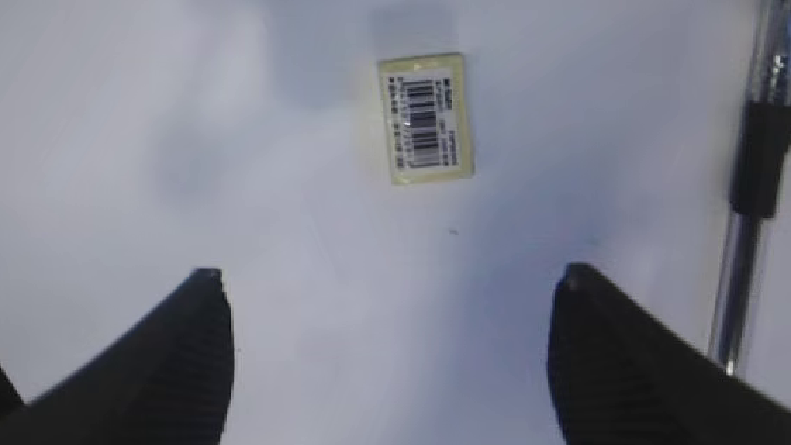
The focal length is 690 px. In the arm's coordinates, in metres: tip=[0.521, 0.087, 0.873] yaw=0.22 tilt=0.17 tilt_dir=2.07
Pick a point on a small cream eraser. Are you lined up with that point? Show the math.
Small cream eraser: at (425, 117)
Where the gripper would land: (394, 162)
Gap right in the picture ~ 0.008 m
Gap up in the picture ~ 0.013 m
Picture right, in the arm's axes = (cos(yaw), sin(yaw)) = (cos(0.22), sin(0.22)) = (0.976, 0.218)
Picture up, in the arm's axes = (-sin(yaw), cos(yaw)) = (-0.218, 0.976)
Move = gap right * picture right + gap up * picture up = 0.008 * (0.976, 0.218) + 0.013 * (-0.218, 0.976) = (0.005, 0.014) m
Target = tip + move = (0.521, 0.087) + (0.005, 0.014) = (0.526, 0.101) m
Length of the move = sqrt(0.005**2 + 0.014**2) = 0.015 m
Lined up (within 0.02 m)? 0.015 < 0.02, so yes
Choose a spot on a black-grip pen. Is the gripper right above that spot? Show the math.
Black-grip pen: at (757, 169)
Where the gripper would land: (394, 162)
Gap right in the picture ~ 0.097 m
Gap up in the picture ~ 0.001 m
Picture right, in the arm's axes = (cos(yaw), sin(yaw)) = (cos(0.22), sin(0.22)) = (0.976, 0.218)
Picture up, in the arm's axes = (-sin(yaw), cos(yaw)) = (-0.218, 0.976)
Move = gap right * picture right + gap up * picture up = 0.097 * (0.976, 0.218) + 0.001 * (-0.218, 0.976) = (0.094, 0.022) m
Target = tip + move = (0.521, 0.087) + (0.094, 0.022) = (0.615, 0.109) m
Length of the move = sqrt(0.094**2 + 0.022**2) = 0.097 m
Lined up (within 0.02 m)? 0.097 >= 0.02, so no
